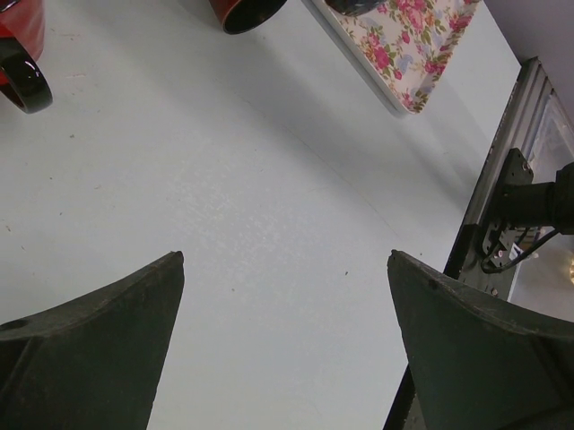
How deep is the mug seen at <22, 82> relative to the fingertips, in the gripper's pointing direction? 7.7cm
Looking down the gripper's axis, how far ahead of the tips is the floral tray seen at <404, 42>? 35.9cm
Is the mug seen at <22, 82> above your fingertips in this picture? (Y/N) Y
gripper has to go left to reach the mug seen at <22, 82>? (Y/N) Y
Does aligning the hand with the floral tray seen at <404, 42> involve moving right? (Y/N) Y
